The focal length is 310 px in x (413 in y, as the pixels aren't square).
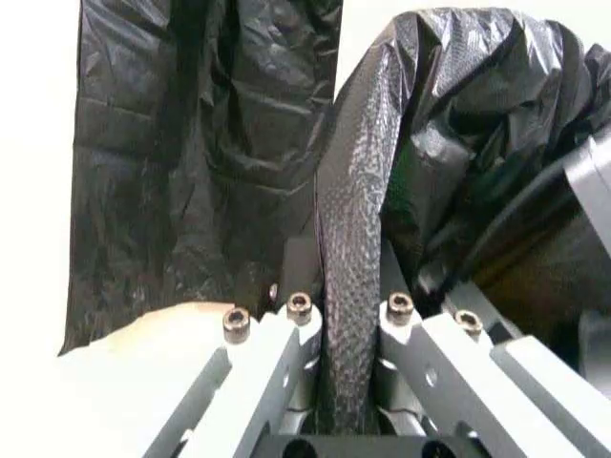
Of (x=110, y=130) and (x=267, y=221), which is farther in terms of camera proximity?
(x=267, y=221)

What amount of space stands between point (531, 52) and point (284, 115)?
0.289 meters

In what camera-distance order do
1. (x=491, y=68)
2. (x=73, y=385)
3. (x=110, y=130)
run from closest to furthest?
(x=491, y=68) < (x=110, y=130) < (x=73, y=385)

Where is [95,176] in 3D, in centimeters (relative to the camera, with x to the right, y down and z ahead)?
(-18.1, -3.5, 26.8)

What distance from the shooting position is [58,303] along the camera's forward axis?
333mm

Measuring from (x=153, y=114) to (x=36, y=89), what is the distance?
12.2 centimetres

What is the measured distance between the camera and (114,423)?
377 mm

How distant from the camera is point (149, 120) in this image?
292mm

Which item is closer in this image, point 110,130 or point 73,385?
point 110,130

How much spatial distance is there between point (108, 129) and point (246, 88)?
16.2 cm

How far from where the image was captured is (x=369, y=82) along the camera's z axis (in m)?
0.113

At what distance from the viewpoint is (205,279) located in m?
0.398

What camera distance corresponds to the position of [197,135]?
0.375 meters

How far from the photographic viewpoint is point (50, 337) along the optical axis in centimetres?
33.3

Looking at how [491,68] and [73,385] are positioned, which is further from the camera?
[73,385]

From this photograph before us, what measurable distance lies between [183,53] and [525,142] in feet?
1.003

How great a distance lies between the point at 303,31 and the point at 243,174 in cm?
14.9

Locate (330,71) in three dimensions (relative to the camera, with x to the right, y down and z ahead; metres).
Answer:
(0.034, -0.151, 0.391)

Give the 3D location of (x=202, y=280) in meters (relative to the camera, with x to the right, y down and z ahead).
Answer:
(-0.129, 0.048, 0.396)

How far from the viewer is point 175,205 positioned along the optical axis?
14.09 inches

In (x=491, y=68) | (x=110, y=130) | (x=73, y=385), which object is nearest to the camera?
(x=491, y=68)

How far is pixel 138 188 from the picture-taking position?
30.3 centimetres

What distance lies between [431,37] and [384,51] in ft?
0.076
